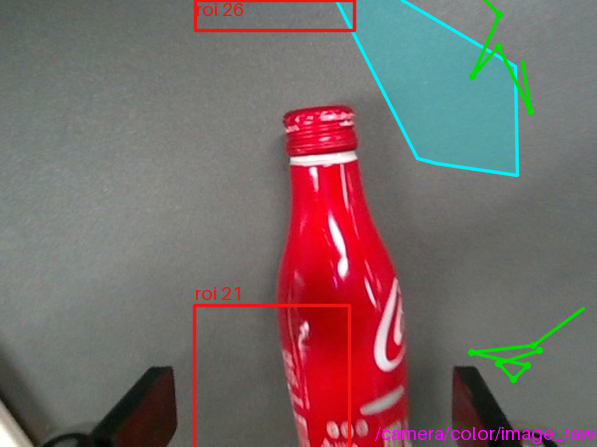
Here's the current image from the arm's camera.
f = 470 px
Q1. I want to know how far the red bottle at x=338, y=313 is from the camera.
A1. roughly 167 millimeters

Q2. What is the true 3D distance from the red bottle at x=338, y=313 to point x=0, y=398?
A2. roughly 174 millimeters

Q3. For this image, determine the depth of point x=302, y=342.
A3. roughly 173 millimeters

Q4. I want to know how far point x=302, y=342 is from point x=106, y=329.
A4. roughly 104 millimeters

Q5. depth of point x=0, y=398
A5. roughly 233 millimeters

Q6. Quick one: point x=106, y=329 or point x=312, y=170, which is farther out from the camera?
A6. point x=106, y=329

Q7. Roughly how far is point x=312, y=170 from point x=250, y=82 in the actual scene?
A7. roughly 59 millimeters

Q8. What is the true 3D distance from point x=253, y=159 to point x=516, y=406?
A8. roughly 169 millimeters

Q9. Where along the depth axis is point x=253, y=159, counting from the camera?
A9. roughly 209 millimeters

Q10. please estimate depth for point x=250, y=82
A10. roughly 203 millimeters

